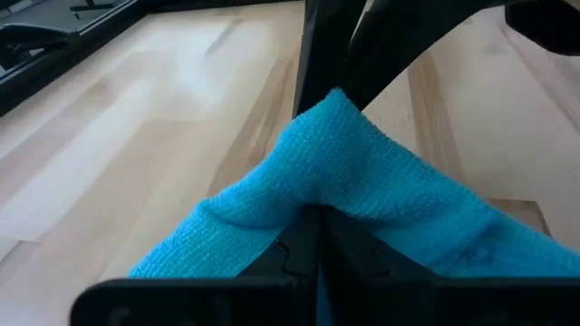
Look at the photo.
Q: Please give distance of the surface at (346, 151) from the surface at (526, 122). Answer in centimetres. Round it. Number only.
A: 12
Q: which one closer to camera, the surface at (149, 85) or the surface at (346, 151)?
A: surface at (346, 151)
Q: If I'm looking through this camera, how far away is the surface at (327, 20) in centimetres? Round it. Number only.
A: 8
